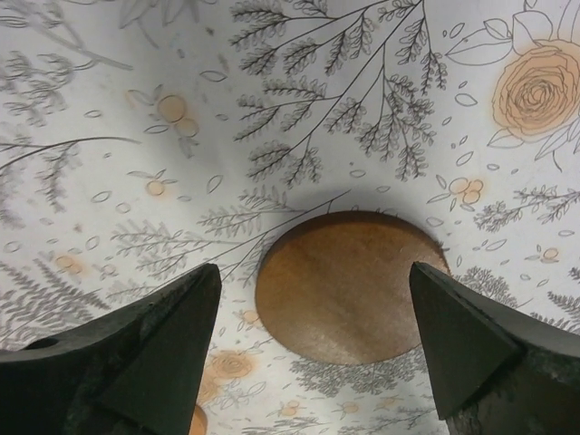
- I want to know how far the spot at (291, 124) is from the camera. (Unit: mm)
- 174 mm from the camera.
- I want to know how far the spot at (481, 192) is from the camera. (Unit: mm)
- 186 mm from the camera.
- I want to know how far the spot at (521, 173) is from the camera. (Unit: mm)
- 179 mm from the camera.
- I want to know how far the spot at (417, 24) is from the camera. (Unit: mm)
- 148 mm from the camera.
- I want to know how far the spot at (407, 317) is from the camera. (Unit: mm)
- 220 mm from the camera.
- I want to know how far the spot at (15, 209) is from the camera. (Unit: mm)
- 209 mm from the camera.
